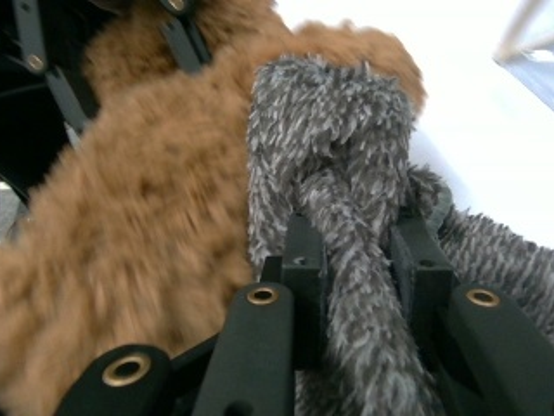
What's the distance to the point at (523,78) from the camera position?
approx. 254 mm
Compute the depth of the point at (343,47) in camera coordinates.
approx. 173 mm
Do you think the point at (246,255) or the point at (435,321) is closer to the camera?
the point at (435,321)
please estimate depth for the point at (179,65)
approx. 195 mm
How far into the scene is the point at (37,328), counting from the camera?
approx. 99 mm
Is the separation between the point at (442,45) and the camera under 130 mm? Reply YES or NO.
NO
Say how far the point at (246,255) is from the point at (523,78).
approx. 256 mm
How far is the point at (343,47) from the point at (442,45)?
approx. 178 mm
